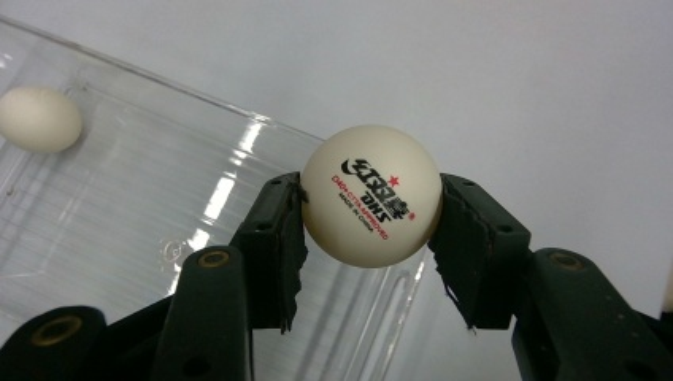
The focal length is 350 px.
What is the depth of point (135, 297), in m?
0.212
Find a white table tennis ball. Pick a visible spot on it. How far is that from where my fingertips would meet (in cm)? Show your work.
Where the fingertips would meet: pixel (365, 213), depth ≈ 11.4 cm
White table tennis ball: pixel (354, 234), depth ≈ 9.0 cm
Ahead = object depth - fingertip depth = 9.0 - 11.4 = -2.4 cm
Right of the fingertips ≈ -0.5 cm
Down from the fingertips ≈ 0.4 cm
Straight-line distance = sqrt(ahead^2 + right^2 + down^2) = sqrt((-2.4)^2 + (-0.5)^2 + 0.4^2) = 2.5 cm
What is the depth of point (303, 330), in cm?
20.9
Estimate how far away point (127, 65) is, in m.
0.238
